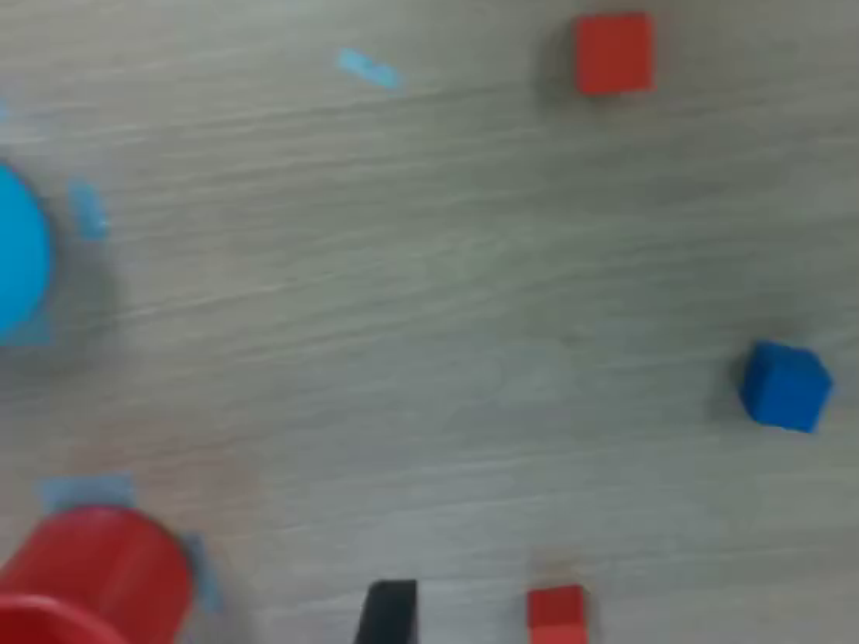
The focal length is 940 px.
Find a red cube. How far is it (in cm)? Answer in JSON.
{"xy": [614, 42], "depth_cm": 32.9}
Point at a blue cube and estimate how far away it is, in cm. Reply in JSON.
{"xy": [786, 384], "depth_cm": 37.3}
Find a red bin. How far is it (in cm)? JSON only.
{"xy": [101, 574], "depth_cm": 38.5}
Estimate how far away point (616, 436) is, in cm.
41.3
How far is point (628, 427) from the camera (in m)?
0.411
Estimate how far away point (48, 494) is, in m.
0.429
